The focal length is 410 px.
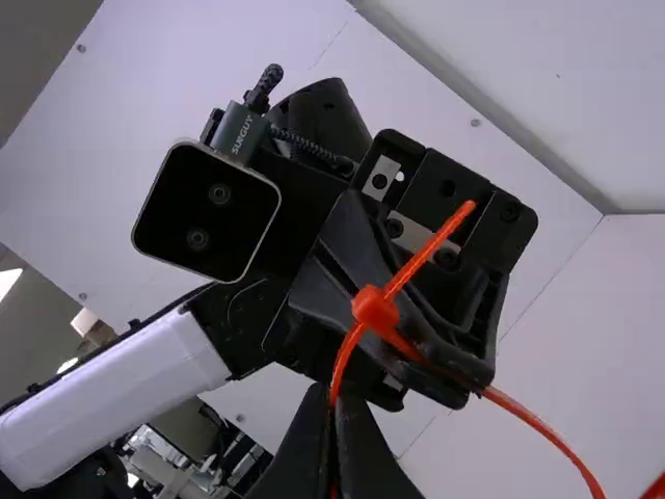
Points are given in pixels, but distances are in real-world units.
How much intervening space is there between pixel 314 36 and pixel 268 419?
735 millimetres

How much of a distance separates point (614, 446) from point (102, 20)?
1.025 m

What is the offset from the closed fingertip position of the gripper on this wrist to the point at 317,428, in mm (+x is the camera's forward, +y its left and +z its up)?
(-25, 3, 5)

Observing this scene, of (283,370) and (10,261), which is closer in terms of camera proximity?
(283,370)

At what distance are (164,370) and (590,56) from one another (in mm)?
597

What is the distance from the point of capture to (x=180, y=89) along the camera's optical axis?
756mm

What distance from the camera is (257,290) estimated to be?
9.00 inches

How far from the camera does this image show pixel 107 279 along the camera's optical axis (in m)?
0.789

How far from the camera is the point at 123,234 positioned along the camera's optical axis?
78.1cm

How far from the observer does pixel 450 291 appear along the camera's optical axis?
13.3cm

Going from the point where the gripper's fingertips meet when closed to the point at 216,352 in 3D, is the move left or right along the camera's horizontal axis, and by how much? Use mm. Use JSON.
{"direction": "left", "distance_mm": 72}

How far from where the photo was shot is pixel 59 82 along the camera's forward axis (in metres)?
0.762

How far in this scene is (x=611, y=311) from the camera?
22.81 inches

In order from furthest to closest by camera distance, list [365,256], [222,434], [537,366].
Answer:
[222,434], [537,366], [365,256]

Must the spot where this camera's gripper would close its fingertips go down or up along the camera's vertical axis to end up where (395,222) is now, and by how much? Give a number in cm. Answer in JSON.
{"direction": "up", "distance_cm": 4.6}

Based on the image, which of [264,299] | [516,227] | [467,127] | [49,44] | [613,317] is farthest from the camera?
[49,44]

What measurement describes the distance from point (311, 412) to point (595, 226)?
85.2 centimetres

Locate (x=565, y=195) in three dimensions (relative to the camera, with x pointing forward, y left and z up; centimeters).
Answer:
(76.3, -43.7, 11.0)

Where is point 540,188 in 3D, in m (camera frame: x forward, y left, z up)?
(0.763, -0.389, 0.124)

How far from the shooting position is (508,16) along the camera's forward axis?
1.812 ft

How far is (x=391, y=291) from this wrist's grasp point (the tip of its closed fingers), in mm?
31

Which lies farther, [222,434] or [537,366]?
[222,434]

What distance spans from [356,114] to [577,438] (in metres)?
0.481

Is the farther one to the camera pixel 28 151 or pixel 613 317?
pixel 28 151

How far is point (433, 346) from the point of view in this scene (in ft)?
0.251

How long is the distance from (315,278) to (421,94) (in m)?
0.710

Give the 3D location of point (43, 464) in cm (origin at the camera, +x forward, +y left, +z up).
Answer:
(27.4, 19.7, -14.2)
